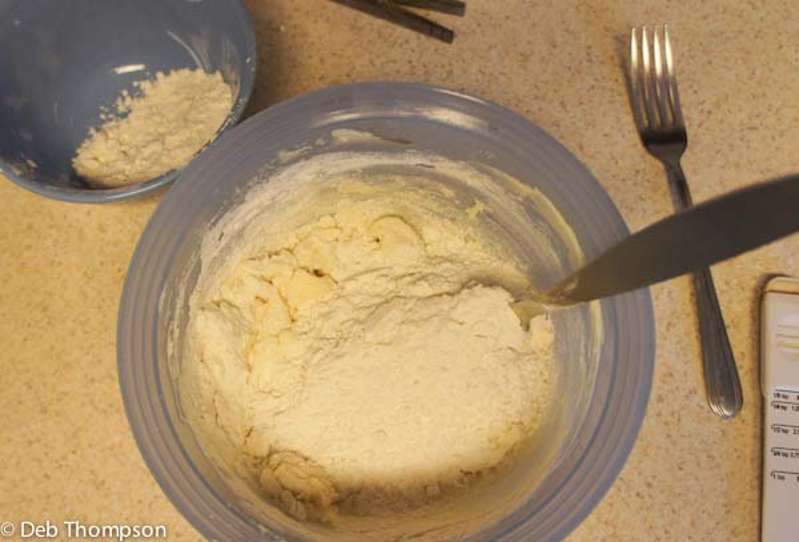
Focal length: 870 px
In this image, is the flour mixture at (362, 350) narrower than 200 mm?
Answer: yes
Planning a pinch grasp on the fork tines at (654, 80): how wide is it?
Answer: 22 mm
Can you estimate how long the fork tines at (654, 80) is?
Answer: 50 mm
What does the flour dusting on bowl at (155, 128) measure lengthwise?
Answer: 83 mm
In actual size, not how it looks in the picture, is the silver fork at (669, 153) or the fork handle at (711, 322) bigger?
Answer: the silver fork
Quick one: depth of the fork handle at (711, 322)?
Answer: 394 mm
